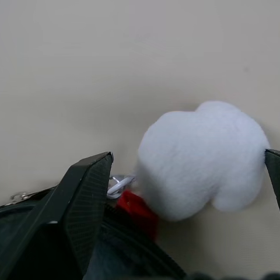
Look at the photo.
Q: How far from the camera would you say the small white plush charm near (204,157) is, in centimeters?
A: Roughly 9.2 cm.
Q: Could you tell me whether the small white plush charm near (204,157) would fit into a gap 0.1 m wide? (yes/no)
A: Yes.
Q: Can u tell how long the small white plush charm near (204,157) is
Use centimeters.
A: around 6.1 cm
